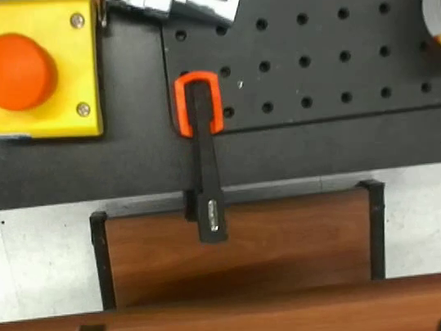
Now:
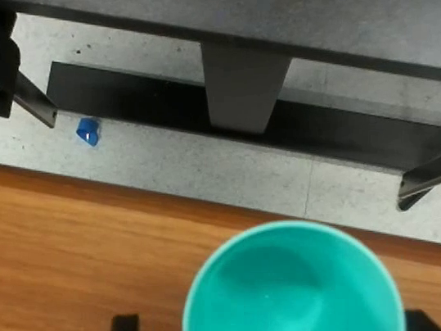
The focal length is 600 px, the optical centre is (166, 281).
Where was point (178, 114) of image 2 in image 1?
hidden
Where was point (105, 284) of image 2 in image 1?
out of view
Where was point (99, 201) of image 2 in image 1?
[366, 298]
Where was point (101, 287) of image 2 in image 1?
out of view
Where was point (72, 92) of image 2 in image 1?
hidden
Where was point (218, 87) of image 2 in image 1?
hidden
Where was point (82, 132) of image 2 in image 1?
hidden
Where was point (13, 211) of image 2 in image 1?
[323, 317]
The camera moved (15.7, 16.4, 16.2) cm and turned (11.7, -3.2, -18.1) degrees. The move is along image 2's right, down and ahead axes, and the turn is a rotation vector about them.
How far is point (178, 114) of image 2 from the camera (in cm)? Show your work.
Same point in image 1: hidden, so can't triangulate
Depth: about 95.3 cm
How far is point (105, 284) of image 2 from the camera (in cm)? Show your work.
Same point in image 1: out of view, so can't triangulate
Depth: about 21.6 cm
